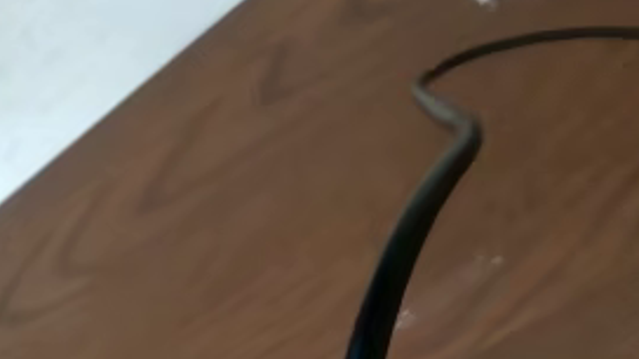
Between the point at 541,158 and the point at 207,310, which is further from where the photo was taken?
the point at 207,310

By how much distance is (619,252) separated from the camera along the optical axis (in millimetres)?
444

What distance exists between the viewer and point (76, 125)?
68.8 cm

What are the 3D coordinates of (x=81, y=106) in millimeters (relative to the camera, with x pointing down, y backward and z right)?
(-63, -671, -209)

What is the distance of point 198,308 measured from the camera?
58.5 cm

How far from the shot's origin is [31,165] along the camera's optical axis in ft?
2.328

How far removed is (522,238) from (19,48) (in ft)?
1.323

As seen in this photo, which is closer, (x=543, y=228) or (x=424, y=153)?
(x=543, y=228)

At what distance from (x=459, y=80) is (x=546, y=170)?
9.0 cm

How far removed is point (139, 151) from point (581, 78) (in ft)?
1.204

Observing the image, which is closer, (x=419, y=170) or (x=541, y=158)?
(x=541, y=158)

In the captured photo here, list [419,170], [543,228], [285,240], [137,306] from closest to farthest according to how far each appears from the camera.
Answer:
[543,228] → [419,170] → [285,240] → [137,306]

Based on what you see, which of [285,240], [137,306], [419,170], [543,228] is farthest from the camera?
[137,306]

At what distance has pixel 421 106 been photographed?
534mm

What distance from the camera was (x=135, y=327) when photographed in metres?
0.611

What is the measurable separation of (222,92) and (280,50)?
0.201 ft

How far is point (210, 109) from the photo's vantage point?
0.634m

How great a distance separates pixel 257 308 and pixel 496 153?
0.205m

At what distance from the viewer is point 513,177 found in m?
0.489

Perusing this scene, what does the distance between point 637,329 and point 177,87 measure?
1.357 ft

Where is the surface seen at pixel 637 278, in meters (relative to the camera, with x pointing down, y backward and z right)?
(0.057, -0.435, 0.183)

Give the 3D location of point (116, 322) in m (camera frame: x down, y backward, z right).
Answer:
(0.119, -0.622, -0.168)

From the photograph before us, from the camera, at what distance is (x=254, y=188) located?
1.928 ft
